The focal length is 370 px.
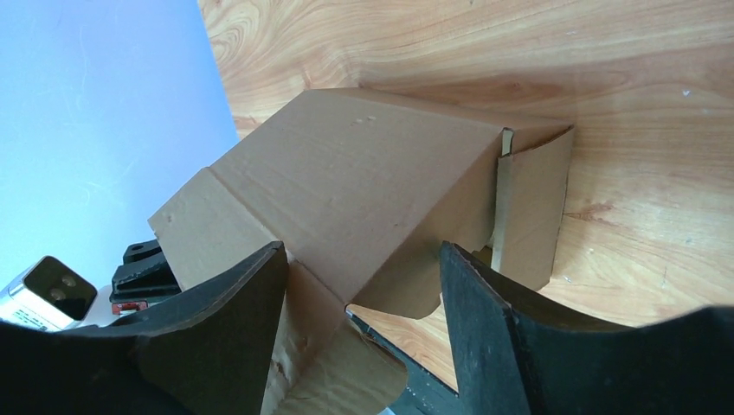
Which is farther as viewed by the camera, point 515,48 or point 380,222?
point 515,48

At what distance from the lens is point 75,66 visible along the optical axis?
1.824ft

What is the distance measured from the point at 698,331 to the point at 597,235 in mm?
166

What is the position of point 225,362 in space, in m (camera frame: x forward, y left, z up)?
(0.081, 0.030, -0.034)

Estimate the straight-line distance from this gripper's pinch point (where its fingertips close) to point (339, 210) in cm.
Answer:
1.8

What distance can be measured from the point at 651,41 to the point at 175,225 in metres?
0.244

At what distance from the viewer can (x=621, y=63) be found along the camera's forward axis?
0.147 metres

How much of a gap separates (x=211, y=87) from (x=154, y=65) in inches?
3.63

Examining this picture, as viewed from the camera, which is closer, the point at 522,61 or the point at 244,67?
the point at 522,61

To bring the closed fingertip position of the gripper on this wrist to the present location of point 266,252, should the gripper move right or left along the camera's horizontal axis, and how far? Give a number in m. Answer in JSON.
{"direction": "left", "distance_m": 0.027}

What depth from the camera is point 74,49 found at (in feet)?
1.808

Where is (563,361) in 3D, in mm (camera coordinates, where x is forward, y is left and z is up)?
(52, -28, -22)

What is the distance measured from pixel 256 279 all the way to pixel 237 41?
478 millimetres

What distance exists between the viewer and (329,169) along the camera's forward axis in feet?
0.600

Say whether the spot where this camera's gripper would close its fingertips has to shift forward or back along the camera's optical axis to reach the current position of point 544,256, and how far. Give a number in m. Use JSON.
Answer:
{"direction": "forward", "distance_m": 0.044}

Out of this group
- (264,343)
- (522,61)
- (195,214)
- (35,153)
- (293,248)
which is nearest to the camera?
(264,343)

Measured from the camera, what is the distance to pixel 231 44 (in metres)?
0.519

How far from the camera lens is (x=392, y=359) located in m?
0.141

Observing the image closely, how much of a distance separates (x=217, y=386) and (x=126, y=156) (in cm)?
65.5

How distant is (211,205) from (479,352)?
0.166m

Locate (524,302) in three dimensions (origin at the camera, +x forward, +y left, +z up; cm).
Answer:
(8.3, -3.6, -2.2)

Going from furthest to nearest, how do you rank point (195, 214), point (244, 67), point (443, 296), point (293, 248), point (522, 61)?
1. point (244, 67)
2. point (195, 214)
3. point (522, 61)
4. point (293, 248)
5. point (443, 296)

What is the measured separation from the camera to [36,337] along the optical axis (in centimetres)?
3.9

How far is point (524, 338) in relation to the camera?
65mm

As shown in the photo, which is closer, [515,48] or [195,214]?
[515,48]

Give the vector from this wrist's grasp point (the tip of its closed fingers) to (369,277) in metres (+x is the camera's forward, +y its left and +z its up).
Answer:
(-0.023, -0.008, -0.006)

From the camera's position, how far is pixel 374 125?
19.3cm
